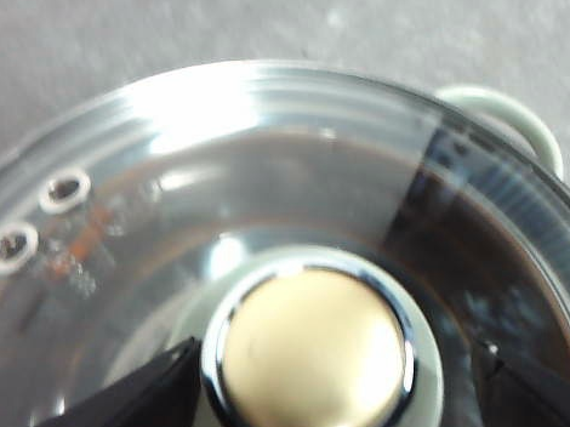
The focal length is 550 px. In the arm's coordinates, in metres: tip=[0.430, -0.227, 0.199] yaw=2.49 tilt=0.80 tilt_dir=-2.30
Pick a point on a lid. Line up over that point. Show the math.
Lid: pixel (118, 240)
Where the gripper would land: (336, 353)
Offset right in the picture ≈ -0.080 m
Offset up in the picture ≈ 0.060 m
Picture right, in the arm's axes = (cos(yaw), sin(yaw)) = (cos(2.49), sin(2.49)) = (-0.795, 0.606)
Picture up, in the arm's axes = (-sin(yaw), cos(yaw)) = (-0.606, -0.795)
Move = offset right * picture right + offset up * picture up = -0.080 * (-0.795, 0.606) + 0.060 * (-0.606, -0.795) = (0.027, -0.096) m
New position = tip + move = (0.430, -0.227) + (0.027, -0.096) = (0.457, -0.323) m
Length of the move = sqrt(0.027^2 + (-0.096)^2) = 0.100 m
Already lined up (within 0.02 m)? 0.100 >= 0.02, so no
